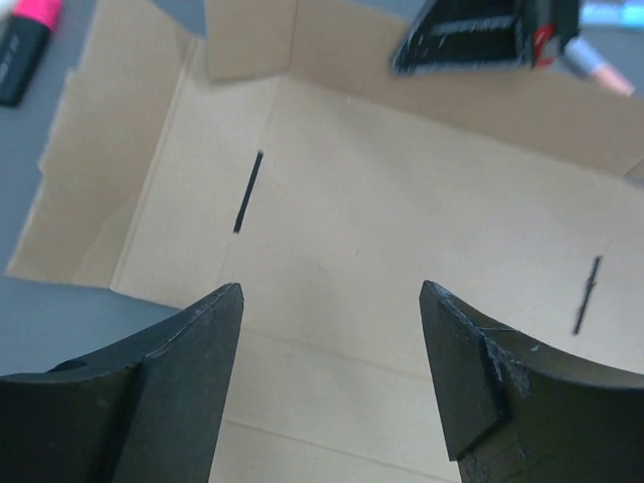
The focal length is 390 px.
Drawing a vertical divider line midway between the slit near <260, 155> and the pink-capped marker near <32, 20>, which side of it is the pink-capped marker near <32, 20> on, left or right? left
If I put my fingers on the right side of the slit near <260, 155>, from the camera's view, are they between the slit near <260, 155> and the pink-capped marker near <32, 20>? no
